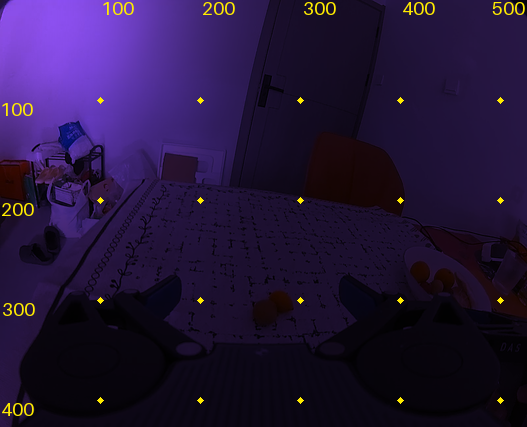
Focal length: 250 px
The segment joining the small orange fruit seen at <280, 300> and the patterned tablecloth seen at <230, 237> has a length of 148 millimetres.
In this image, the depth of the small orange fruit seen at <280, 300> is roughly 260 millimetres.
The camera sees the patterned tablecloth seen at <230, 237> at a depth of 375 millimetres.
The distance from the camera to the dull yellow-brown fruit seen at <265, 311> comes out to 238 millimetres.
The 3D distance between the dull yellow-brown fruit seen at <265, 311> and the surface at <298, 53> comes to 1742 millimetres.
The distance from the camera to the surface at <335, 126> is 1719 millimetres.
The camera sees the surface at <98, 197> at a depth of 1379 millimetres.
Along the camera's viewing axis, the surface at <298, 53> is 1415 millimetres out.
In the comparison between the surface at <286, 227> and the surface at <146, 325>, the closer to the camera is the surface at <146, 325>.
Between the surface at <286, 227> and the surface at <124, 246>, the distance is 271 millimetres.
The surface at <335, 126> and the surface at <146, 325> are 1909 millimetres apart.
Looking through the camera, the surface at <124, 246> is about 297 millimetres away.
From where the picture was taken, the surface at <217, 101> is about 1524 millimetres away.
